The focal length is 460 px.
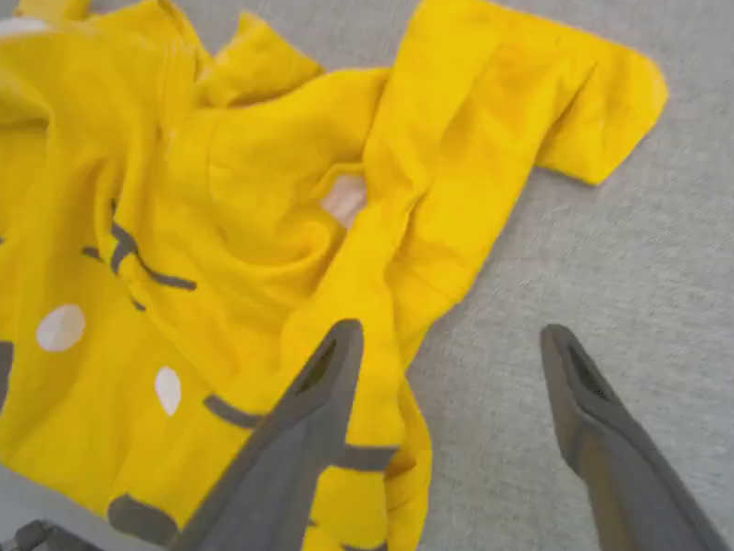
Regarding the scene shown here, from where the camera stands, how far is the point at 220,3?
22.7 cm

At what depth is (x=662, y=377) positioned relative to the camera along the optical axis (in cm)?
13.3

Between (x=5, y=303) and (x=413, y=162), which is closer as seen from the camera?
(x=413, y=162)

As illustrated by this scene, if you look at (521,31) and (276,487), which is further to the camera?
(521,31)

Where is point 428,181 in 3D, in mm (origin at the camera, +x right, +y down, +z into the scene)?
(19, -29, 141)

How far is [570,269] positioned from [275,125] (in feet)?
0.34

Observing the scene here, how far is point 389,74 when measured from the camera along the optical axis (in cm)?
14.5

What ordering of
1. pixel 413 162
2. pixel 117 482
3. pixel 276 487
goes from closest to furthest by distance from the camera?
1. pixel 276 487
2. pixel 413 162
3. pixel 117 482

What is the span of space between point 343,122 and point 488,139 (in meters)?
0.04

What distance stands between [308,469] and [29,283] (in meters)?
0.15

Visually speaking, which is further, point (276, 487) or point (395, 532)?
point (395, 532)

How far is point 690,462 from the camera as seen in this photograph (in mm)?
126

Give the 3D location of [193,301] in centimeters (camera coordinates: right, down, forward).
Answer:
(-5.6, 0.9, 16.1)

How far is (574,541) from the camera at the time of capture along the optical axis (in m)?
0.13

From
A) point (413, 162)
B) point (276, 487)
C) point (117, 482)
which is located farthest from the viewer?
point (117, 482)

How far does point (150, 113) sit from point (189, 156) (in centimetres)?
4.5

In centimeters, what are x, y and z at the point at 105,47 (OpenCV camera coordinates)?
(-8.8, -7.8, 17.0)

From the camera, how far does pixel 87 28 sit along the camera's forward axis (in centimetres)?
17.7

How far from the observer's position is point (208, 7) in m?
0.23

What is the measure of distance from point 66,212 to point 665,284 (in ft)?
0.67

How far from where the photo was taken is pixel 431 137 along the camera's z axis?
0.446 ft

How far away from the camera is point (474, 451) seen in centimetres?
14.9

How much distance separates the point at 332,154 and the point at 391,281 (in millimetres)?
43
